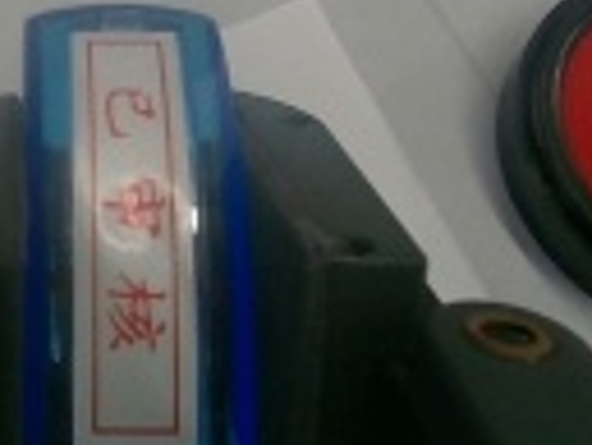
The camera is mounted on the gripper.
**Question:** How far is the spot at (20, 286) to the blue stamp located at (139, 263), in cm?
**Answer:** 1.5 cm

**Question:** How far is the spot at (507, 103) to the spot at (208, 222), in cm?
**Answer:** 11.2 cm

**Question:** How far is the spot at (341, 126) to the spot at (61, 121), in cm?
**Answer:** 10.6 cm

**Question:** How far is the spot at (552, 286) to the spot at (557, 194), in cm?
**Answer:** 1.7 cm

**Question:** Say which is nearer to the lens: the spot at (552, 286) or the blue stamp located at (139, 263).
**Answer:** The blue stamp located at (139, 263)

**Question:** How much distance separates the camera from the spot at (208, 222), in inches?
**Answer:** 3.6 in

